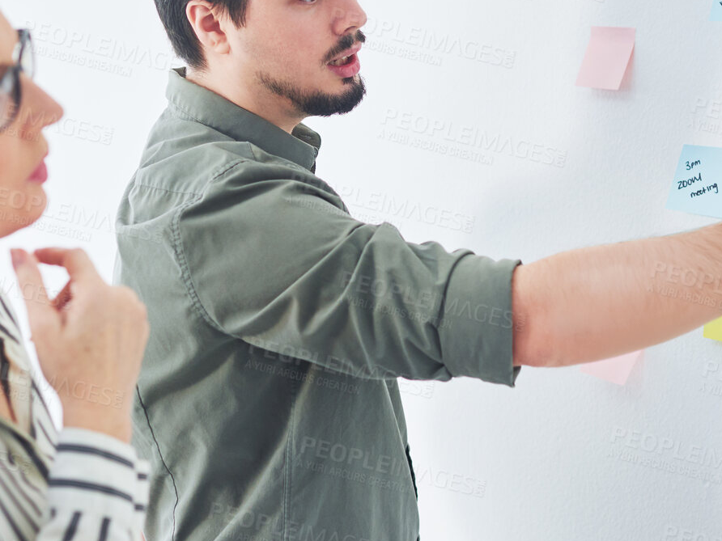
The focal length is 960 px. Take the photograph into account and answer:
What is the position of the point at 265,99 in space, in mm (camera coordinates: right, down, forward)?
(-109, -196, 1096)

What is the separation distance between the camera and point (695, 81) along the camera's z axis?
1.08 metres

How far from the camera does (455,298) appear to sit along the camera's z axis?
31.5 inches

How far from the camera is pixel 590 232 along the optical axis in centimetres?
121

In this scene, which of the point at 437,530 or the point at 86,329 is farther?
the point at 437,530

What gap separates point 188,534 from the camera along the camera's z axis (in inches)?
42.4

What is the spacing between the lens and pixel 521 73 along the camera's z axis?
126 cm

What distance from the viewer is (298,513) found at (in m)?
1.02

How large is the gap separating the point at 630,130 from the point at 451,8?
0.34m

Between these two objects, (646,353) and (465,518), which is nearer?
(646,353)

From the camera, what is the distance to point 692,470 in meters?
1.14

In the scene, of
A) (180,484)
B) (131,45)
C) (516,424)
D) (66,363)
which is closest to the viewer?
(66,363)

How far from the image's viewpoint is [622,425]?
1.21 metres

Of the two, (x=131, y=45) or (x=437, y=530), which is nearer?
(x=437, y=530)

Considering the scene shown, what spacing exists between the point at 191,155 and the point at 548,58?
501 millimetres

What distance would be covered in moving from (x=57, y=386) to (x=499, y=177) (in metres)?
0.82

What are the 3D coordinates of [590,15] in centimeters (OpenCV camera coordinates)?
(28, -32, 117)

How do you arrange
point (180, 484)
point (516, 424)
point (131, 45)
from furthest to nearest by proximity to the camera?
point (131, 45), point (516, 424), point (180, 484)

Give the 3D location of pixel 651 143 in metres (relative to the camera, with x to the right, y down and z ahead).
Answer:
(0.35, -0.15, 1.13)

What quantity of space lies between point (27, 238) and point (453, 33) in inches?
49.3

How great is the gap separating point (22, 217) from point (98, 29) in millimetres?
1395

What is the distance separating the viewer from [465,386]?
4.62 feet

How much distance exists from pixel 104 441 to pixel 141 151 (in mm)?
1310
